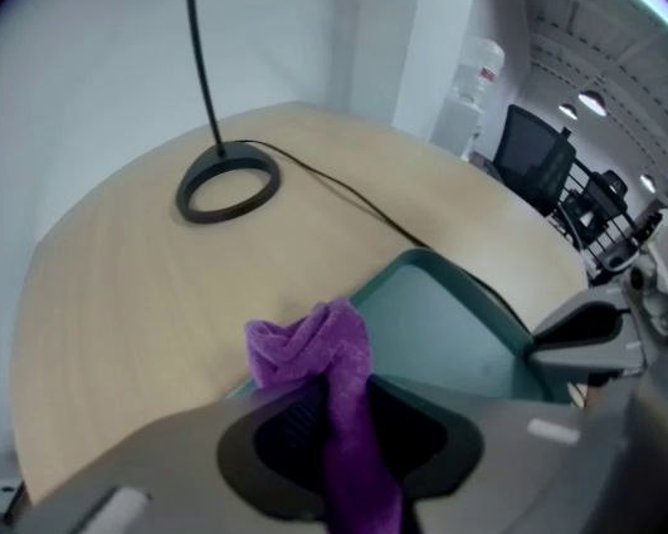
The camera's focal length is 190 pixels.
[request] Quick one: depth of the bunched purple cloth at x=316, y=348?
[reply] approximately 0.102 m
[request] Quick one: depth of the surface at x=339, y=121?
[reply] approximately 0.405 m
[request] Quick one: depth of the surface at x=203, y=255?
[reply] approximately 0.160 m
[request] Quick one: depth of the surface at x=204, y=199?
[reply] approximately 0.208 m
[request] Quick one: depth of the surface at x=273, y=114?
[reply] approximately 0.424 m
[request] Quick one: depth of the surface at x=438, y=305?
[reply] approximately 0.145 m
